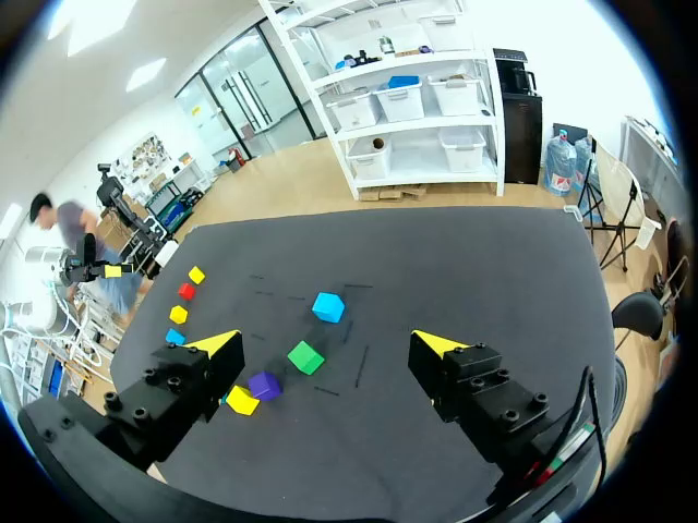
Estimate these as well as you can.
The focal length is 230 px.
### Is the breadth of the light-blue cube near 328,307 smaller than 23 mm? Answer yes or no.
No

